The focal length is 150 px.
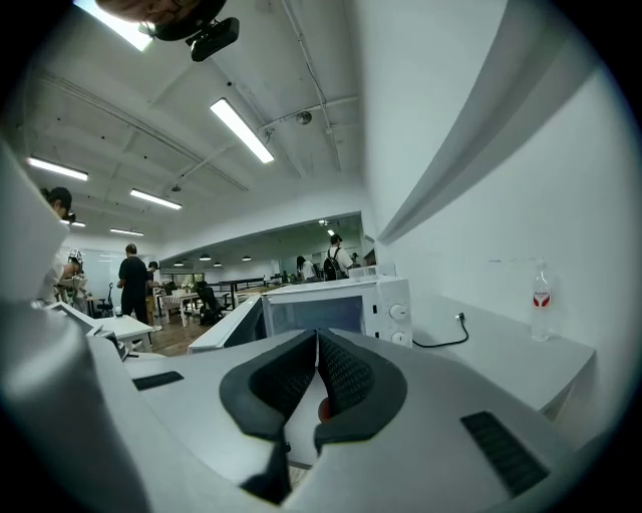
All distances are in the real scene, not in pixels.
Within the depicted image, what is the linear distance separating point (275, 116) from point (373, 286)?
2.49m

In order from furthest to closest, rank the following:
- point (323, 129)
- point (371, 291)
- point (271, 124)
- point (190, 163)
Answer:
point (190, 163)
point (323, 129)
point (271, 124)
point (371, 291)

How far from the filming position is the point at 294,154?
8.171 feet

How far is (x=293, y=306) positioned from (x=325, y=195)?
9.617 ft

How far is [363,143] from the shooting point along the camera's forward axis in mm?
1948

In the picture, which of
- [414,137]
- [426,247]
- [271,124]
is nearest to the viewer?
[414,137]

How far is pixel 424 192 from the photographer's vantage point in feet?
2.95

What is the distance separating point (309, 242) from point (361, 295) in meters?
4.64

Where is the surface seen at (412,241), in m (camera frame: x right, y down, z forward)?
(0.938, -0.122, 1.400)

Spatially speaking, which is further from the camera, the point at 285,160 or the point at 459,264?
the point at 285,160

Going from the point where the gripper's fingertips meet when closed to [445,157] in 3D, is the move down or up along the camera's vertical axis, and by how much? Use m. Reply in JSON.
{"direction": "up", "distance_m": 0.500}

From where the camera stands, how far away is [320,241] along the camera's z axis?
4971 millimetres

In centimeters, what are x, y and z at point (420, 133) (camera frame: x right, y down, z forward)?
(50.1, -60.0, 55.6)

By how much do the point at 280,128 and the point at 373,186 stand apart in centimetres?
165.4

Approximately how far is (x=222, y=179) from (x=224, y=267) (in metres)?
3.02

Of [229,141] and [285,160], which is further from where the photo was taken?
[285,160]

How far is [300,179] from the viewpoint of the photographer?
322.1 cm

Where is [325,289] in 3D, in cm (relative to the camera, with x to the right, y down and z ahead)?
(1.5, 9.7, 41.3)

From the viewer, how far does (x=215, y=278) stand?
15.660 ft

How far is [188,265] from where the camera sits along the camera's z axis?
4758 millimetres

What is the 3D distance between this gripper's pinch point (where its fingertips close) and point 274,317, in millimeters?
381

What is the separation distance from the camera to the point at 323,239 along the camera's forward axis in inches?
196.16

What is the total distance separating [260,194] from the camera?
135.93 inches

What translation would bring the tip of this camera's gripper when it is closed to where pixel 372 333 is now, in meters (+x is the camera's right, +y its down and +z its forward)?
(0.153, 0.168, 0.276)

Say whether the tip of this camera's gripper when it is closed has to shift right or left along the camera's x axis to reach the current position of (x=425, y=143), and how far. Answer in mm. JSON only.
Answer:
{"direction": "right", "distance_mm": 513}

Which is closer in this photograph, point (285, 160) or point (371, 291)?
point (371, 291)

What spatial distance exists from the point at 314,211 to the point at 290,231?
213.4 centimetres
